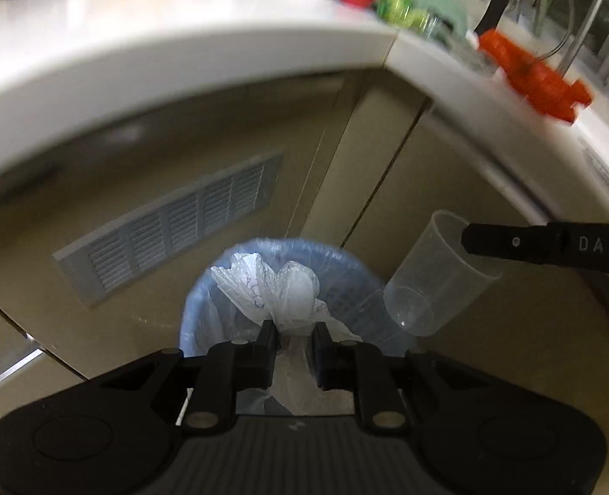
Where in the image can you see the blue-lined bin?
(343, 275)

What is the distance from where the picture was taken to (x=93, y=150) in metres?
0.133

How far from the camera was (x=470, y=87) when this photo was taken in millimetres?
234

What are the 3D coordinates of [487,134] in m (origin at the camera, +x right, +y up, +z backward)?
(0.174, 0.107, -0.255)

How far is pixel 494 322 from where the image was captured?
13.98 inches

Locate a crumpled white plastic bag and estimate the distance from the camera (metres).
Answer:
(279, 295), 0.154 metres

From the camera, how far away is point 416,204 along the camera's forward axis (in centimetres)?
36.8

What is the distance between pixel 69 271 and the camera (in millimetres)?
174

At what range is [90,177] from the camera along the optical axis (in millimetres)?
145

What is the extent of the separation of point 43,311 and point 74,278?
0.038m

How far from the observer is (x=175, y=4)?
140 mm

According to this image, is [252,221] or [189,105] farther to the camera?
[252,221]

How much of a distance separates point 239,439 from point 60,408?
0.143 feet

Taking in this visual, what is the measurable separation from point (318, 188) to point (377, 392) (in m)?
0.351

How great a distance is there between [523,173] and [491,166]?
0.035 metres

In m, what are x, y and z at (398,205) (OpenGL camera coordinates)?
(0.118, 0.052, -0.387)

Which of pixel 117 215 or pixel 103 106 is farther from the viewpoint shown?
pixel 117 215

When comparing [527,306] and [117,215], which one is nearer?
[117,215]

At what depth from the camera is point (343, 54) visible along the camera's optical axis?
0.664 ft
